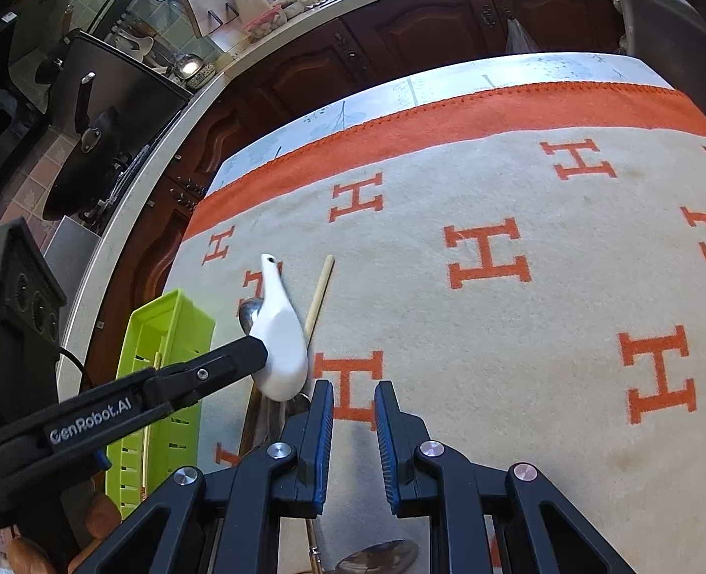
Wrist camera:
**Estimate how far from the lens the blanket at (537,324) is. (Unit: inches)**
approx. 5.3 in

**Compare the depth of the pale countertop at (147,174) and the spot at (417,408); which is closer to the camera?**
the spot at (417,408)

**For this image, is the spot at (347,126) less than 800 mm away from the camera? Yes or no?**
yes

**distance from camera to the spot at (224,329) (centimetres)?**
approx. 24.9 cm

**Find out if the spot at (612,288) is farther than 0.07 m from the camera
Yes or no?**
yes

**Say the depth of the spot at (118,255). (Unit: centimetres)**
approx. 38.6 cm

